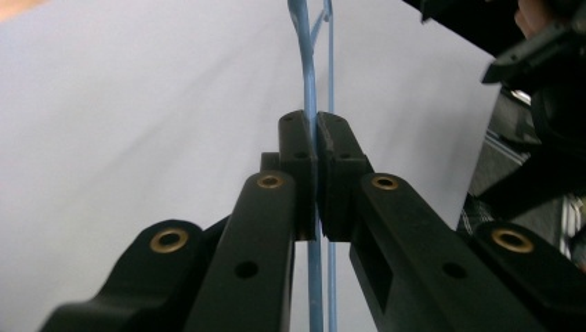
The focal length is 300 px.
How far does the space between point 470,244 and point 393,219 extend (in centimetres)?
1.7

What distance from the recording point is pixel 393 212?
6.9 centimetres

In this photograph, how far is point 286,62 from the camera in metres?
0.365

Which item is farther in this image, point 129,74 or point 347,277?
point 129,74

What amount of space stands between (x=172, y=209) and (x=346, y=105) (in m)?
0.225

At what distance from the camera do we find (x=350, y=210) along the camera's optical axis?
0.293ft

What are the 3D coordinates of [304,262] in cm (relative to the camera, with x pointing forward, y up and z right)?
(26.6, -8.5, 1.0)

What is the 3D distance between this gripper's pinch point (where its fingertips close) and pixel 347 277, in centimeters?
19.8

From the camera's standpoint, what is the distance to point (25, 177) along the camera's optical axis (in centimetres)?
24.0

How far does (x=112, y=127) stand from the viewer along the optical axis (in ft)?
0.906

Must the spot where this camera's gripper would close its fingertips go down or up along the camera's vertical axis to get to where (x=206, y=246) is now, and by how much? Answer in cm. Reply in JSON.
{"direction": "down", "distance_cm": 2.3}

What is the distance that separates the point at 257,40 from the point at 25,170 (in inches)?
10.52

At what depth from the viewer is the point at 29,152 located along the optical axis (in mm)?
249

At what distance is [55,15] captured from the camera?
31.4cm

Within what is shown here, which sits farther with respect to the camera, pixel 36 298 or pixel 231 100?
pixel 231 100

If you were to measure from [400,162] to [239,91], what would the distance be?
0.197 m

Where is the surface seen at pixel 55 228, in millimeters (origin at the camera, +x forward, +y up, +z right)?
(229, -48, -183)

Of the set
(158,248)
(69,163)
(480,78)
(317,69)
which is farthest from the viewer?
(480,78)

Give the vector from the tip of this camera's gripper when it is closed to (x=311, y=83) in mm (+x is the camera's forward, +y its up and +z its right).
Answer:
(12, 28, 3)

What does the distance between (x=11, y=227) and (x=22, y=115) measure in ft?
0.333

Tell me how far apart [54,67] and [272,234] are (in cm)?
33.9

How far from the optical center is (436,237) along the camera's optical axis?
0.201 ft

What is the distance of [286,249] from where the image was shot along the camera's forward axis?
5.9cm

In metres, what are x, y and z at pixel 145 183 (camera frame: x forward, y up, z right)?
(0.262, -0.015, -0.129)

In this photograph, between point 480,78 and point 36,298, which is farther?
point 480,78

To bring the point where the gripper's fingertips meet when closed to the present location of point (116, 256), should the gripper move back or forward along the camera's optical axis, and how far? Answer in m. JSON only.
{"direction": "forward", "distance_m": 0.124}

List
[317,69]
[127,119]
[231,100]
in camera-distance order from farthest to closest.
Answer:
[317,69] > [231,100] > [127,119]
